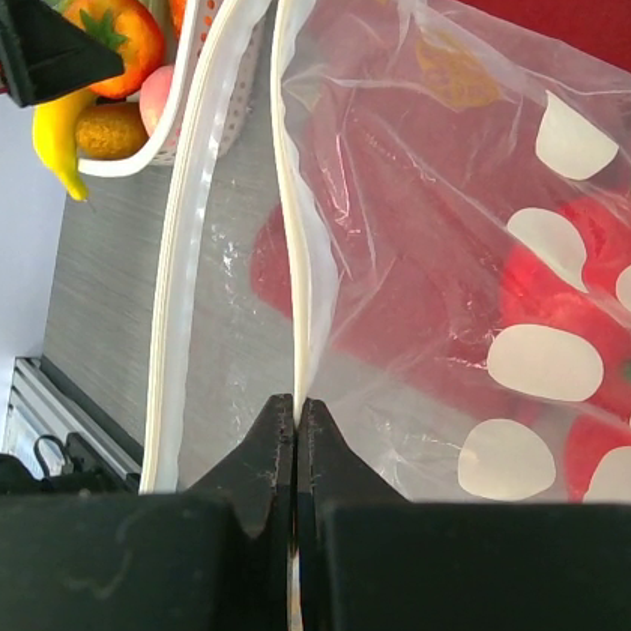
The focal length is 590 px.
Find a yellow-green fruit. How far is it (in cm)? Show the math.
Location: (113, 134)
Endpoints: (109, 104), (114, 159)
Size in the image = sqrt((114 - 109)^2 + (159 - 104)^2) = 55 px
True size ≈ 4.6 cm
Depth = focal length * true size / size in the image = 590 * 4.6 / 55 = 49.3 cm
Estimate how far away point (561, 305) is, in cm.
25.6
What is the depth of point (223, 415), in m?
0.509
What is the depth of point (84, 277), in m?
0.698
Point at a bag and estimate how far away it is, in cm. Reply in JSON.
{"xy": [526, 250], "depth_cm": 26.6}
